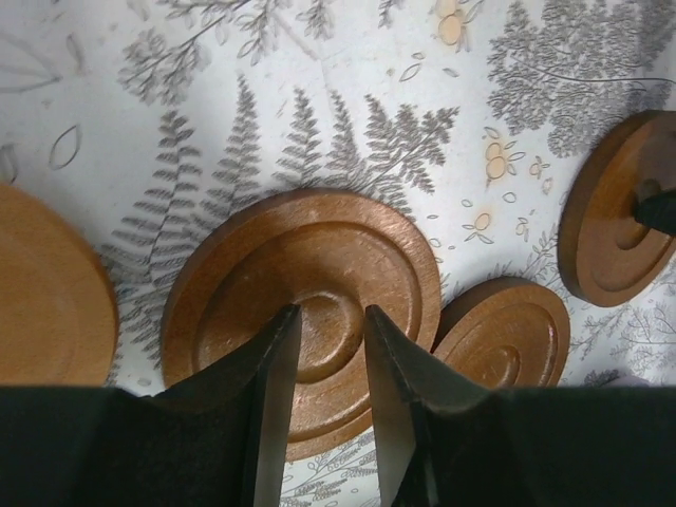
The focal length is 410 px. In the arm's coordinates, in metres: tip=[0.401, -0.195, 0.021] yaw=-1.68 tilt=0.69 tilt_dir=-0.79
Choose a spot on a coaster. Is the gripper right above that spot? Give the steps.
Coaster: at (330, 252)
Spot straight below the gripper: (328, 309)
Error right in the image ≈ 0.001 m
Error up in the image ≈ 0.021 m
Image right, in the arm's axes = (cos(yaw), sin(yaw)) = (cos(-1.68), sin(-1.68)) = (-0.109, -0.994)
Image up, in the arm's axes = (-sin(yaw), cos(yaw)) = (0.994, -0.109)
Move = error right × image right + error up × image up = 0.001 × (-0.109, -0.994) + 0.021 × (0.994, -0.109) = (0.021, -0.003) m
New position = tip + move = (0.401, -0.195) + (0.021, -0.003) = (0.422, -0.198) m
Length of the move = √(0.021² + (-0.003)²) = 0.021 m
Lined up (within 0.02 m)? 0.021 ≥ 0.02, so no
